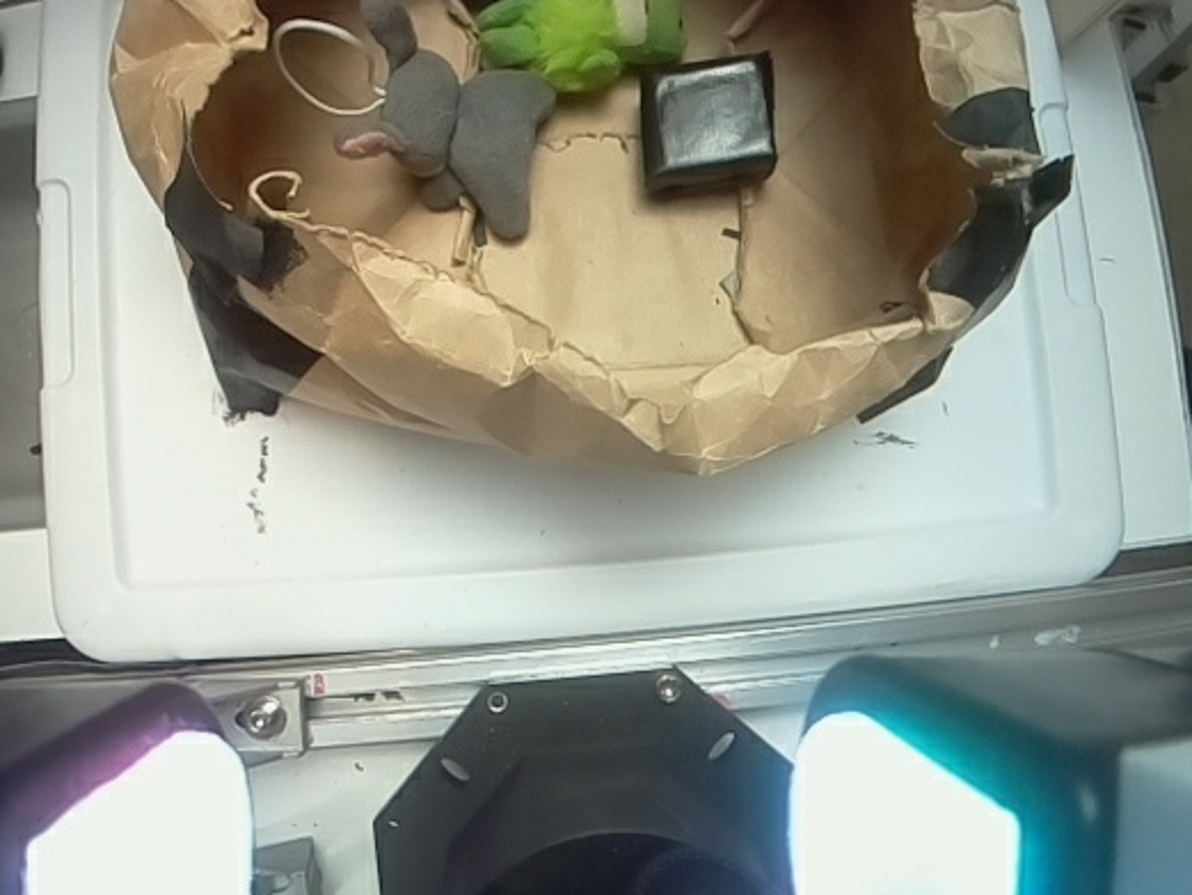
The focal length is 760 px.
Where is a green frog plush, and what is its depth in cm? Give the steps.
Pixel: (593, 17)
Edge pixels: (480, 46), (680, 6)
Apparent size = sqrt((680 - 480)^2 + (46 - 6)^2) = 204 px
Real size ≈ 7.4 cm
Distance from the camera = focal length * real size / apparent size = 760 * 7.4 / 204 = 27.6 cm
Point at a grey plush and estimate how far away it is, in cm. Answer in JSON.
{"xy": [463, 136], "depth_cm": 26.1}
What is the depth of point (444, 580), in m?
0.28
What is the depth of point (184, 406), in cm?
28.8
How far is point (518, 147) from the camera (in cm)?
26.7
